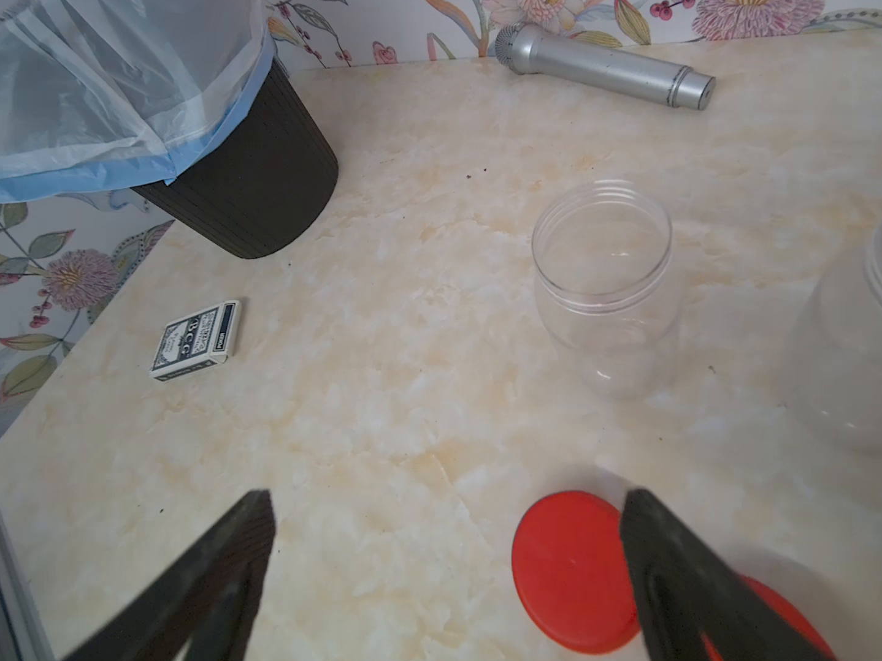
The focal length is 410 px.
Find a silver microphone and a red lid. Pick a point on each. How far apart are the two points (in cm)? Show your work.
Silver microphone: pixel (535, 52), depth ~ 43.7 cm
Red lid: pixel (571, 578), depth ~ 20.8 cm
Gap in the image plane ~ 37.2 cm
Depth gap = 43.7 - 20.8 = 22.9 cm
Total distance = sqrt(gap in the image plane**2 + depth gap**2) = sqrt(37.2**2 + 22.9**2) = 43.7 cm
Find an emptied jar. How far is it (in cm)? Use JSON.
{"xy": [584, 302], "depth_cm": 18.1}
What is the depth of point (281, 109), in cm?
43.2
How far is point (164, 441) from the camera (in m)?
0.42
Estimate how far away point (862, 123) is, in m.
0.29
